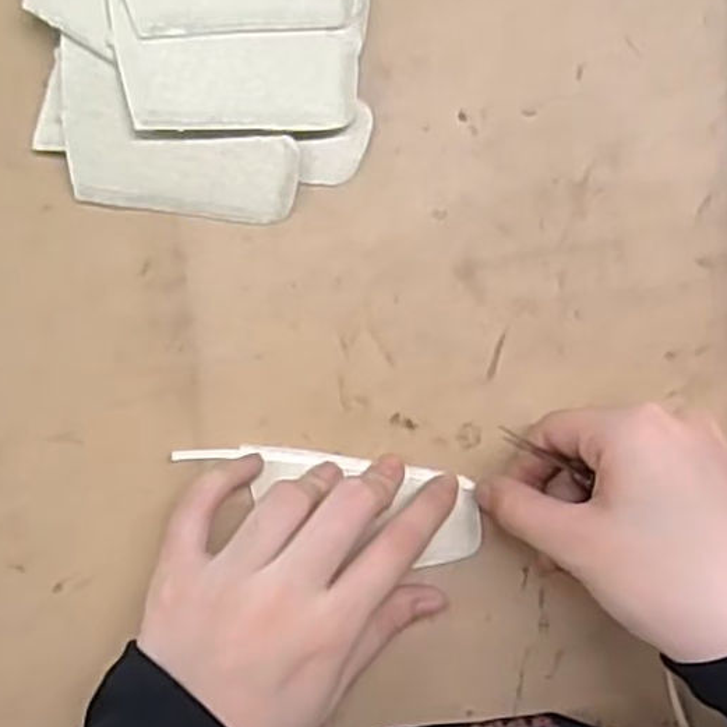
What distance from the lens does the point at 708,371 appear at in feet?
1.224

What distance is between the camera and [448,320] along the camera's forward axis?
370mm

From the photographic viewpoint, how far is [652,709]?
0.373 metres

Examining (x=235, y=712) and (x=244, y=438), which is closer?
(x=235, y=712)

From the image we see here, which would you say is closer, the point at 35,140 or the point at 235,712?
the point at 235,712

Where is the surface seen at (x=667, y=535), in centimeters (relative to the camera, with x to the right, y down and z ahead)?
(9.7, 5.5, 29.5)

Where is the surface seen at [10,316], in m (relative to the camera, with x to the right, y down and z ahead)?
(-0.132, -0.017, 0.358)

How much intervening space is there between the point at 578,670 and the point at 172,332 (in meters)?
0.210

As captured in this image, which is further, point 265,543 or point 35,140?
point 35,140

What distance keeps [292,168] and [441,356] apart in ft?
0.298

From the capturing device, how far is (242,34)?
1.128 feet

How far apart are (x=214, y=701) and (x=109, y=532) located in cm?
8.6

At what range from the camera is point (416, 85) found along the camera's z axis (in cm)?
36.7

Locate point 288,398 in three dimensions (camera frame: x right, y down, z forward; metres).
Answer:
(-0.029, 0.014, 0.366)

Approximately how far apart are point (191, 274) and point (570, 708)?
0.750 ft

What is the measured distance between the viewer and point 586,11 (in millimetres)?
371

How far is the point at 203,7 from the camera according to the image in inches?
13.36

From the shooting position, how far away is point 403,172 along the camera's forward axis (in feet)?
1.204

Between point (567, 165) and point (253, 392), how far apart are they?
0.150 metres

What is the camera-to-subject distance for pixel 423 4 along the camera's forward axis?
36.6cm
